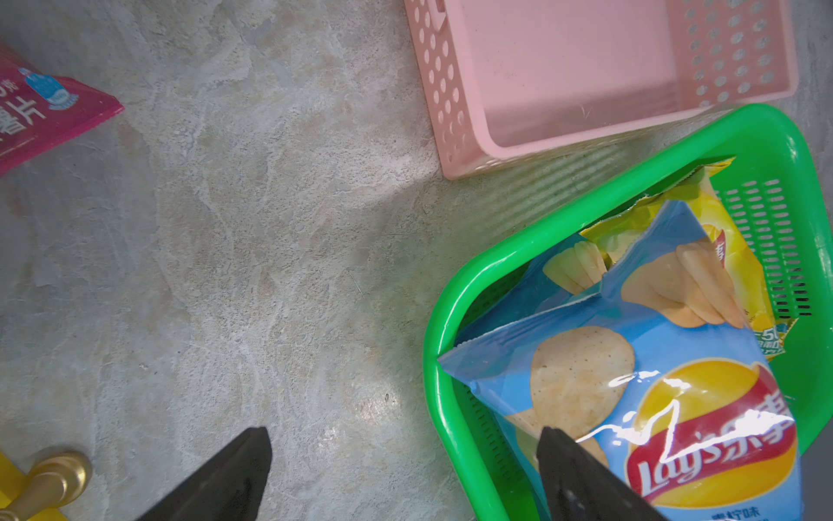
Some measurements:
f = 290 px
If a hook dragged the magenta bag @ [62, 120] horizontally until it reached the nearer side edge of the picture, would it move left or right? left
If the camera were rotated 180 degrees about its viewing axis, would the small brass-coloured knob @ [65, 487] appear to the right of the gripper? yes
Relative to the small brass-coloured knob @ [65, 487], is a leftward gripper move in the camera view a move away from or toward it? toward
